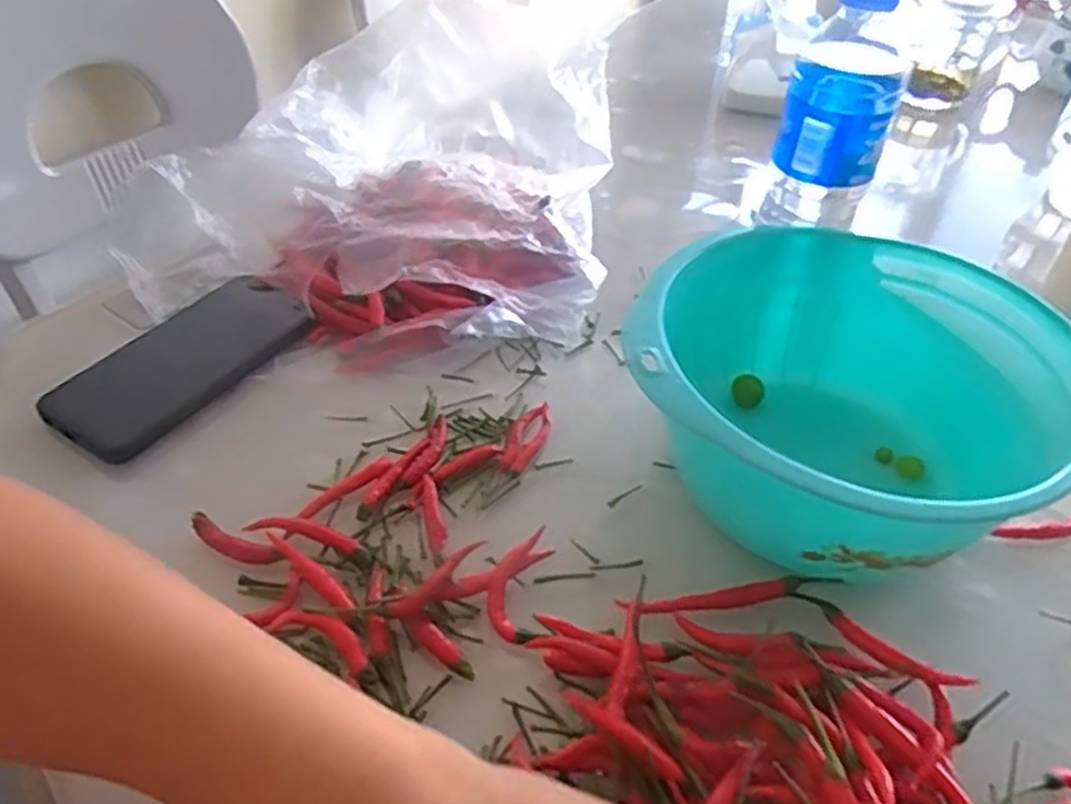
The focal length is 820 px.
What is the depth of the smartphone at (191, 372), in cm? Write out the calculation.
Opposite edges: (67, 441), (294, 299)
True size across the view ≈ 16.8 cm
Apparent size = √((294 - 67)² + (441 - 299)²) = 268 px
Distance from the camera = focal length × true size / apparent size = 820 × 16.8 / 268 = 51.4 cm
